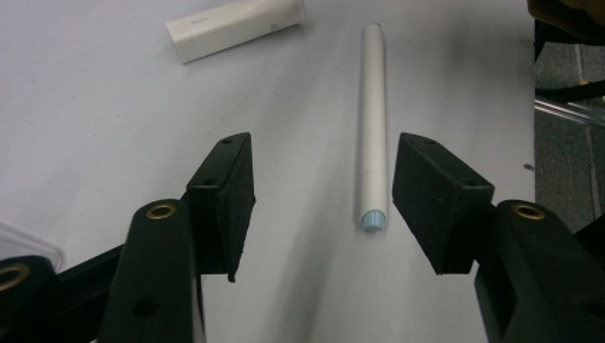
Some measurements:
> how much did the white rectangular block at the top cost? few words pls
Can't tell from the photo
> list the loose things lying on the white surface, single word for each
Pen, box
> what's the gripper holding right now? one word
Nothing
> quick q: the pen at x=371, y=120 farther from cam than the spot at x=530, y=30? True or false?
false
